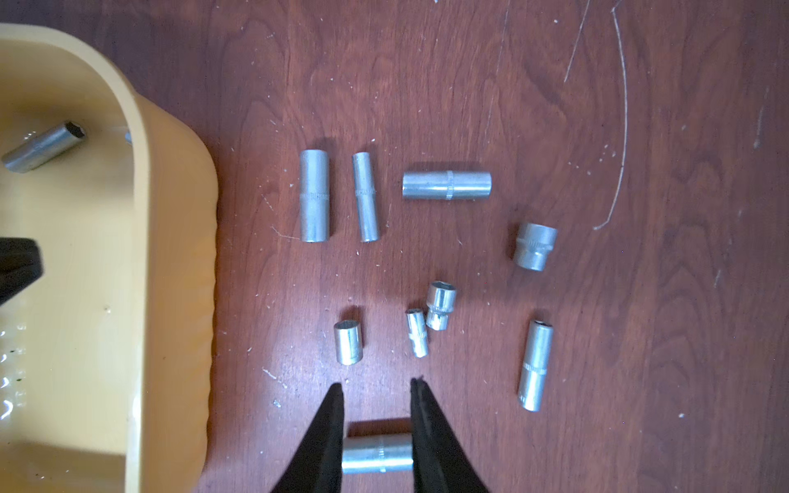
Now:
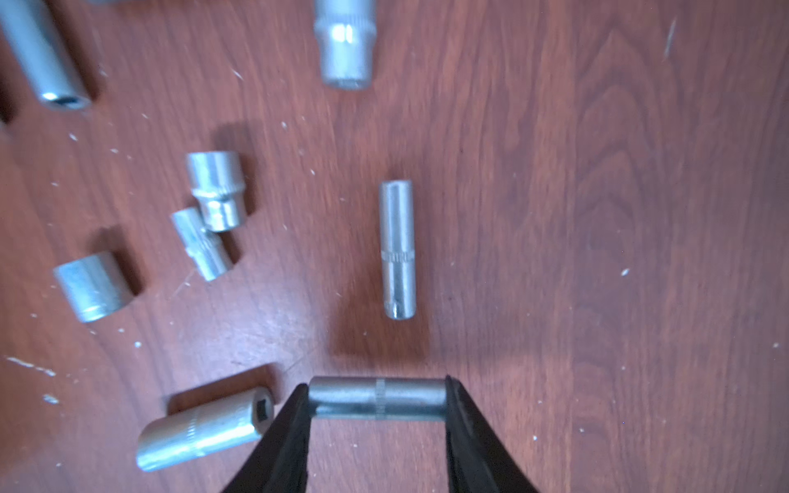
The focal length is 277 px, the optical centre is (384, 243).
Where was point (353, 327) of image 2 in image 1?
[489, 406]
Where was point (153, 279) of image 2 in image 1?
[371, 342]
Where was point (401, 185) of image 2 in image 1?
[547, 330]
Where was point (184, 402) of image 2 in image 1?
[362, 429]
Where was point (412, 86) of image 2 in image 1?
[558, 270]
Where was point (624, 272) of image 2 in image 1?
[680, 415]
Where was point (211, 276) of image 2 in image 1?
[421, 355]
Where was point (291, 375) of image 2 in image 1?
hidden
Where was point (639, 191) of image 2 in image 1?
[694, 363]
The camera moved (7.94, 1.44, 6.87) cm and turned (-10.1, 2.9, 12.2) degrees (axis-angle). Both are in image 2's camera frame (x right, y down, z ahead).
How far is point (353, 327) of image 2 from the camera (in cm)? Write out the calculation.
Same point in image 1: (489, 406)
Lens distortion: small, but non-square pixels can throw off triangulation
Estimated depth ≈ 10.8 cm
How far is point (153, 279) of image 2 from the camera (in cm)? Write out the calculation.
Same point in image 1: (371, 342)
Lens distortion: small
Without the rotation = (371, 342) rotated by (10.1, -2.9, -12.2) degrees = (373, 292)
Parallax in x = 373 − 153 = 220 px
Pixels from centre = 373 − 384 = -11 px
Depth = (focal length × move right − pixels from centre × move ahead) ÷ parallax = (277 × 7.94 − (-11) × 6.87) ÷ 220 = (2199.38 − (-75.57)) ÷ 220 = 2274.95 ÷ 220 = 10.3 cm
